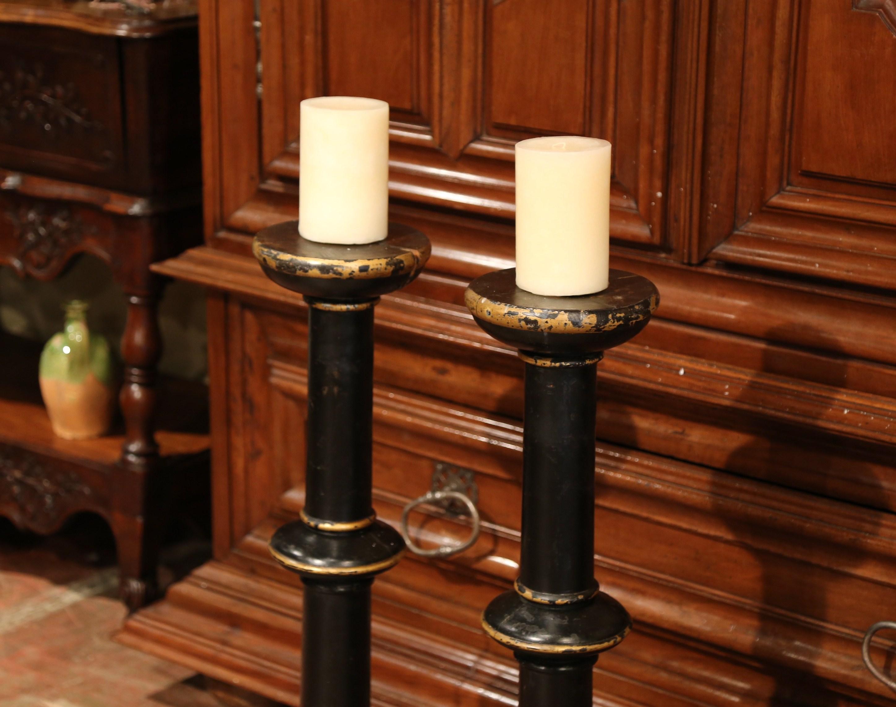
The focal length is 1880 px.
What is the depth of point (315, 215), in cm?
157.0
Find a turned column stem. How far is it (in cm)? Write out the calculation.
Location: (558, 477)
Endpoints: (556, 594), (562, 362)
Apparent size = √((562 - 556)² + (594 - 362)²) = 232 px
Physical size ≈ 18.3 cm
Distance = focal length × physical size / apparent size = 1880 × 18.3 / 232 = 148.3 cm
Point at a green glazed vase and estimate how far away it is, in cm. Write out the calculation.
Location: (77, 379)
Endpoints: (73, 301), (81, 438)
Apparent size = √((81 - 73)² + (438 - 301)²) = 137 px
Physical size ≈ 19.1 cm
Distance = focal length × physical size / apparent size = 1880 × 19.1 / 137 = 262.1 cm
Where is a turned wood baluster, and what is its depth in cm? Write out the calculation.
Location: (139, 452)
Endpoints: (133, 608), (152, 280)
Apparent size = √((152 - 133)² + (608 - 280)²) = 329 px
Physical size ≈ 43.9 cm
Distance = focal length × physical size / apparent size = 1880 × 43.9 / 329 = 250.9 cm
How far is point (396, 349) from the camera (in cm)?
211.4
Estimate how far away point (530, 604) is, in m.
1.496
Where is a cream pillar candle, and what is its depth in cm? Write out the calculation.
Location: (563, 215)
Endpoints: (561, 294), (563, 138)
Apparent size = √((563 - 561)² + (294 - 138)²) = 156 px
Physical size ≈ 12.0 cm
Distance = focal length × physical size / apparent size = 1880 × 12.0 / 156 = 144.6 cm
